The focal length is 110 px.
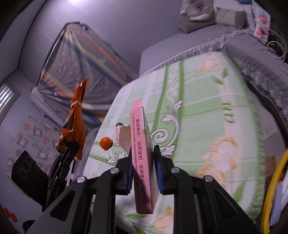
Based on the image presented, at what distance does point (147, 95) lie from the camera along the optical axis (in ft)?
1.637

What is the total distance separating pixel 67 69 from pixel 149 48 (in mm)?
1309

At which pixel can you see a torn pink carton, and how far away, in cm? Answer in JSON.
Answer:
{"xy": [142, 153], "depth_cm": 9.1}

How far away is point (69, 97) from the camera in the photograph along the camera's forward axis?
161.5 centimetres

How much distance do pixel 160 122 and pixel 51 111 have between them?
2636 millimetres

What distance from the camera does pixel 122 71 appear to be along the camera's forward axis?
140.4cm

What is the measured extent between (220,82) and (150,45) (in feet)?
5.604

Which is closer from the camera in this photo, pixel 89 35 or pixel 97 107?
pixel 89 35

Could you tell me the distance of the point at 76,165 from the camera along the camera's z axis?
1943 mm

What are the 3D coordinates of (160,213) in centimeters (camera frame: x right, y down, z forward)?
(3.8, 21.0, 18.9)

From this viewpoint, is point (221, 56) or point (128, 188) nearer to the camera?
point (128, 188)

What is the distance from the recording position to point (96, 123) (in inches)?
82.50

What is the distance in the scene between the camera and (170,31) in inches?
50.97

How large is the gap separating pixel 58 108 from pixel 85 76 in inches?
41.48

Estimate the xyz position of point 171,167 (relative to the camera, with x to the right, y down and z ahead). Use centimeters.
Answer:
(2.2, 3.7, 8.2)

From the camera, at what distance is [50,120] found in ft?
6.569

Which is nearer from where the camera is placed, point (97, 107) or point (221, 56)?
point (221, 56)

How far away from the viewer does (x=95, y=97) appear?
1.662 meters
